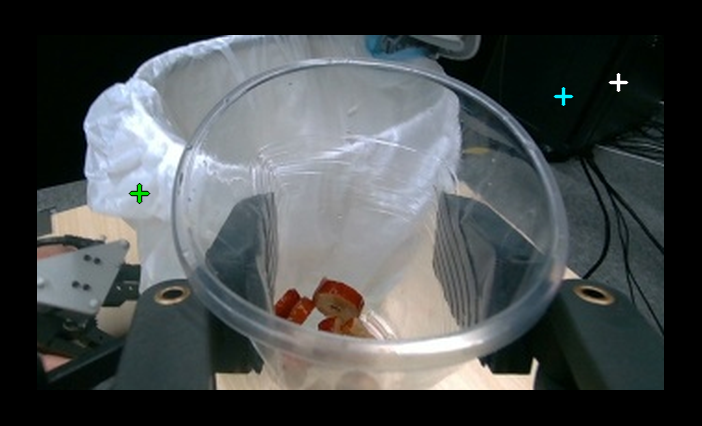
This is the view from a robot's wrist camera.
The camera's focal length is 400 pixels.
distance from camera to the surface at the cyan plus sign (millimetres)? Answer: Maybe 1519 mm.
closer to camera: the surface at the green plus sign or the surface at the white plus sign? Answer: The surface at the green plus sign is in front.
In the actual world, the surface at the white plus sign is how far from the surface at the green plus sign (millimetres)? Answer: About 1631 mm apart.
